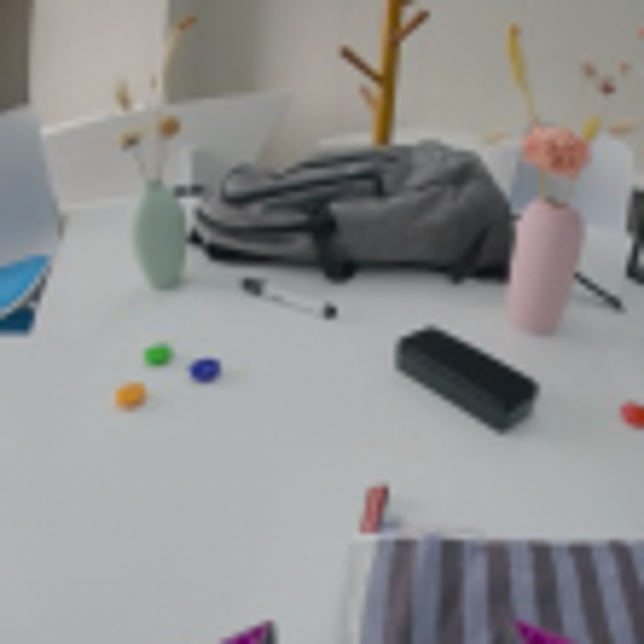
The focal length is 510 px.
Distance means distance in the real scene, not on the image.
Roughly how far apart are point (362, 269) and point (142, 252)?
0.987 ft

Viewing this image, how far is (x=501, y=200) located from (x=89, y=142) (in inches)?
54.41

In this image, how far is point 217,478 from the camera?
1.145ft

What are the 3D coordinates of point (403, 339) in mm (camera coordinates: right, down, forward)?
(74, 15, 463)

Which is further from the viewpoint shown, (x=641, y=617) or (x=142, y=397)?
(x=142, y=397)

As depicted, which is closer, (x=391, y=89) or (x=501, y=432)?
(x=501, y=432)

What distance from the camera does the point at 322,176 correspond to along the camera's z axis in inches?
27.14

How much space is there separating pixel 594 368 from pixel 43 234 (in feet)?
3.788

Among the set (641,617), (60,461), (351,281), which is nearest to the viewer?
(641,617)

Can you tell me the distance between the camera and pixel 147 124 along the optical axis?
1474mm

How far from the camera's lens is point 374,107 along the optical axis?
1193 mm

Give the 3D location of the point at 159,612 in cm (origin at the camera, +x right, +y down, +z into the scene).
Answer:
(-10.1, 15.9, 24.9)

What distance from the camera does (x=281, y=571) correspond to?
276mm

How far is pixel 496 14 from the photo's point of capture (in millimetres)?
2177

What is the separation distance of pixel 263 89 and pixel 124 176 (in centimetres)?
135.2

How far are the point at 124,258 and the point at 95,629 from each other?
0.665 metres

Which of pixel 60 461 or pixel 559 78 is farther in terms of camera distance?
pixel 559 78

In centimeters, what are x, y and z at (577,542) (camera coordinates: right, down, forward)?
(16.1, 13.5, 27.1)

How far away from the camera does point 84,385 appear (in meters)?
0.465

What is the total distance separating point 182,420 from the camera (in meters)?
0.412

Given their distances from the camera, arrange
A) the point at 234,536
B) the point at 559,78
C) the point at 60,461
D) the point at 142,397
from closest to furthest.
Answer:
the point at 234,536
the point at 60,461
the point at 142,397
the point at 559,78

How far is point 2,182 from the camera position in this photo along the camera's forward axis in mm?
992

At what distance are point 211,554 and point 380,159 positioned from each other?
1.906 ft
